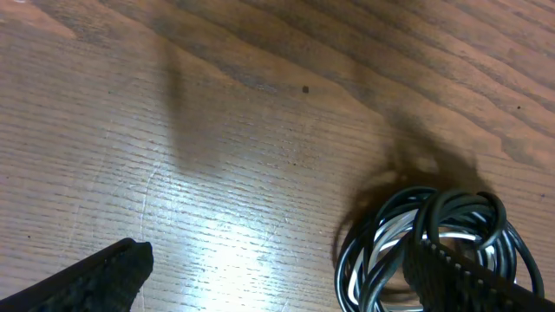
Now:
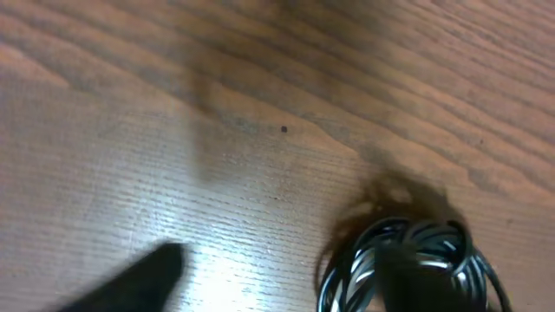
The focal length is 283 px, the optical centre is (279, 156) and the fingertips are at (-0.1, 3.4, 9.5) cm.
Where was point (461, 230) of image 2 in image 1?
[493, 201]
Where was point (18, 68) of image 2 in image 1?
[22, 14]
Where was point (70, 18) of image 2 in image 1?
out of view
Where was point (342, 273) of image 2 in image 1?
[364, 242]
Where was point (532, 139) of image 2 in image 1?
out of view
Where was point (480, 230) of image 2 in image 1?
[510, 204]
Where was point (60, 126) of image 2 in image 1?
[68, 81]
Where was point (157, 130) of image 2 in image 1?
[170, 88]
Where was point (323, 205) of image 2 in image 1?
[345, 173]
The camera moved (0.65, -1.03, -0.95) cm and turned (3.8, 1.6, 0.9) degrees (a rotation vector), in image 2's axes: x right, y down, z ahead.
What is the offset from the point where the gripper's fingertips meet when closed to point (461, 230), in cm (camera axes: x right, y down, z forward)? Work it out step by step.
In image 1: (493, 201)
Lens distortion: small
With the camera's turn undone = (493, 201) rotated by (-3.8, -1.6, -0.9) degrees = (484, 216)
Disparity in x = 484 − 461 = 23 px
Pixels from centre = 484 − 279 = 205 px
Depth = (focal length × move right − pixels from centre × move ahead) / disparity = (283 × 0.65 − 205 × (-0.95)) / 23 = (183.95 − (-194.75)) / 23 = 378.7 / 23 = 16.5 cm
Right of the camera ≈ 10.8 cm
Down from the camera ≈ 4.3 cm
From the fingertips = (right, down, depth) − fingertips = (10.8, 4.3, 16.5) − (-0.1, 3.4, 9.5) = (10.9, 0.9, 7.0) cm
Between the fingers? no
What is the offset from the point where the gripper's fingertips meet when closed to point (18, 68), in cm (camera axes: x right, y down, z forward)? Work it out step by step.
In image 1: (22, 14)
Lens distortion: small
With the camera's turn undone = (22, 14) rotated by (-3.8, -1.6, -0.9) degrees = (13, 38)
Disparity in y = 38 − 68 = -30 px
Pixels from centre = 38 − 156 = -118 px
Depth = (focal length × move down − pixels from centre × move ahead) / disparity = (283 × (-1.03) − (-118) × (-0.95)) / (-30) = (-291.49 − 112.1) / (-30) = -403.59 / (-30) = 13.5 cm
Right of the camera ≈ -12.6 cm
Down from the camera ≈ -4.3 cm
From the fingertips = (right, down, depth) − fingertips = (-12.6, -4.3, 13.5) − (-0.1, 3.4, 9.5) = (-12.5, -7.7, 4.0) cm
Between the fingers? no
